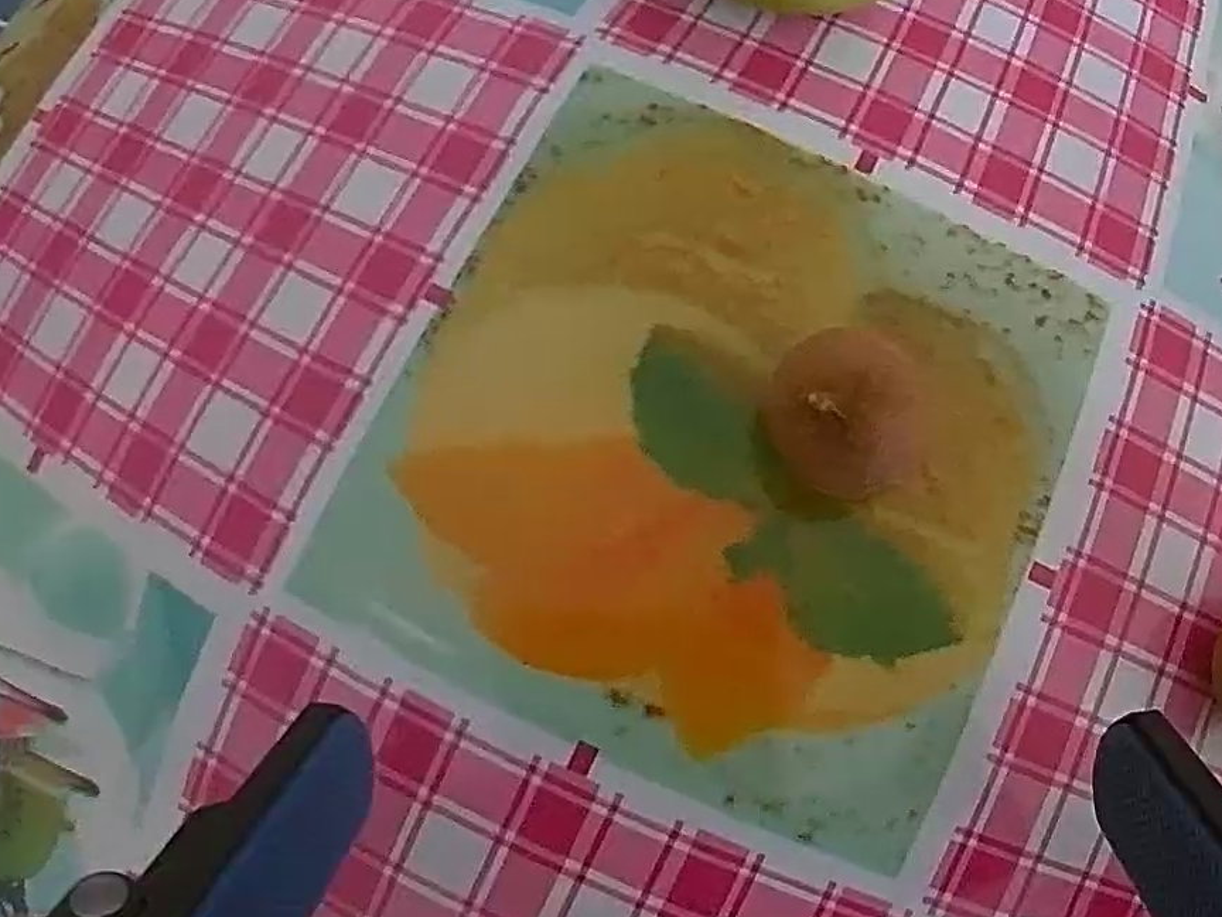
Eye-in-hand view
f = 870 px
With an aperture of 1cm, is the gripper wide enough for the kiwi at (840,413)?
A: Yes
B: No
B
Move the kiwi, not the camera: which way, horizontally, gets it centred in the image?
A: right
B: left
B
